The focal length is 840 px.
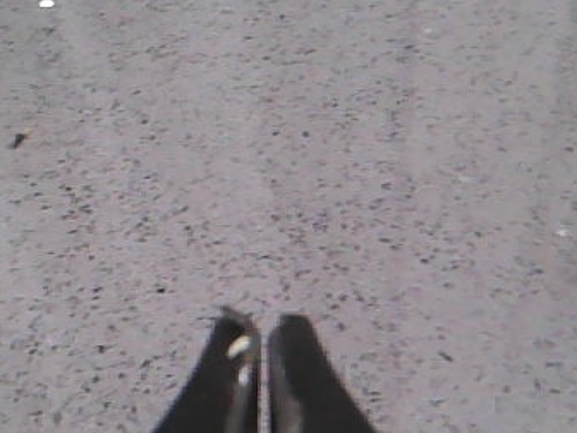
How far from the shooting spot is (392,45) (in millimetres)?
353

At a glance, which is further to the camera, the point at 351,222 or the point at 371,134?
the point at 371,134

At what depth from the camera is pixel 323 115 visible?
0.33 meters

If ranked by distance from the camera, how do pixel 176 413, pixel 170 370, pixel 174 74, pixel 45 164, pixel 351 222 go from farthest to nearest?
pixel 174 74, pixel 45 164, pixel 351 222, pixel 170 370, pixel 176 413

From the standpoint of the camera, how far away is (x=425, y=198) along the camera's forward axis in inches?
11.53

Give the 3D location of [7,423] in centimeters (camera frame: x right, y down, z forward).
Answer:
(-7.9, 5.8, 24.2)

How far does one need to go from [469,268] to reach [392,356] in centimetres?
4.2

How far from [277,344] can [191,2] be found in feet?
1.00

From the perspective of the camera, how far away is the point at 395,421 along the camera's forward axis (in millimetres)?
237

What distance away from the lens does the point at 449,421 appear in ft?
0.78

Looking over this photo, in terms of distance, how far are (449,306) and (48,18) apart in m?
0.23

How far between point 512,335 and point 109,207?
14.1cm

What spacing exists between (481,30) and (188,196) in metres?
0.15

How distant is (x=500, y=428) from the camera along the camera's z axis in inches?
9.22

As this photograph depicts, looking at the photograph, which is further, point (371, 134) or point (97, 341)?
point (371, 134)

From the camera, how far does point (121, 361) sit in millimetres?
254

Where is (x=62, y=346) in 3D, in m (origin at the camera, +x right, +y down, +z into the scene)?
(-0.069, 0.039, 0.258)

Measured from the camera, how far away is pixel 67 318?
0.27 metres

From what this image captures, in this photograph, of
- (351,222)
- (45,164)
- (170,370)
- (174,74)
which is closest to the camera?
(170,370)

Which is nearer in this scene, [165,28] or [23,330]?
[23,330]

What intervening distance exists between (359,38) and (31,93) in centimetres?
14.0

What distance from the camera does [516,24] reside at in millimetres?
359

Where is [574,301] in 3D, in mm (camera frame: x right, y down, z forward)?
(86, 25, 261)
